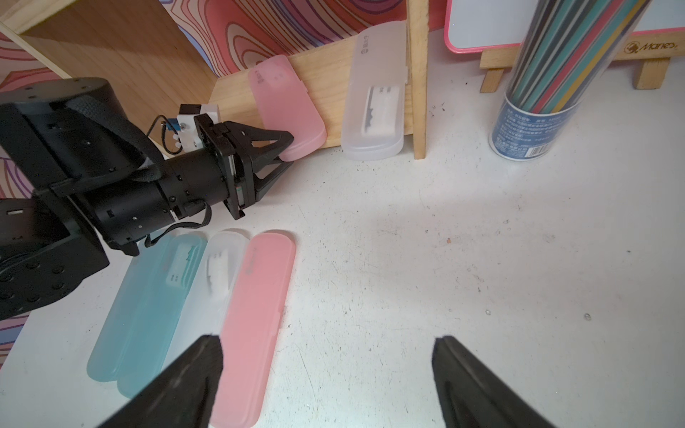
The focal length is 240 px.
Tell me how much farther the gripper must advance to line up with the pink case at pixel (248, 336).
0.145m

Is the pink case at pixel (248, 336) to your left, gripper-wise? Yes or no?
yes

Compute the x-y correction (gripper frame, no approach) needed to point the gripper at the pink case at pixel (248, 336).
0.107m to the left, 0.179m down

